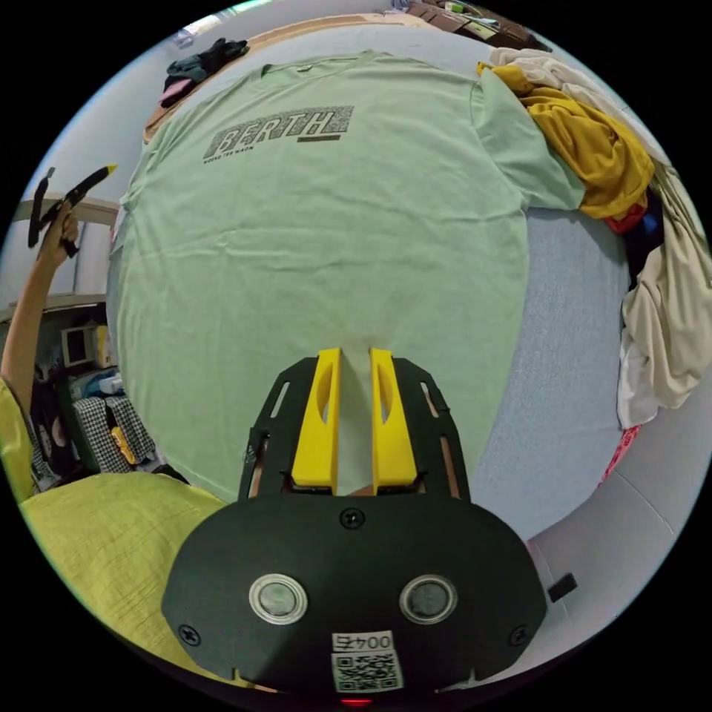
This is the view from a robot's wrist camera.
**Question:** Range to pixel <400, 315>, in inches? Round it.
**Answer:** about 9 in

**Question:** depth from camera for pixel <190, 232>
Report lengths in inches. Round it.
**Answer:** about 9 in

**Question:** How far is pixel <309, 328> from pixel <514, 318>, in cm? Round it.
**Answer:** about 25 cm

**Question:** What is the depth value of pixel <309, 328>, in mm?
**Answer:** about 231 mm

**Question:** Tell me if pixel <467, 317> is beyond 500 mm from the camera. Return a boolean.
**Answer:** false

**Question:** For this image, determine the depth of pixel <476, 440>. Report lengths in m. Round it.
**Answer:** about 0.24 m

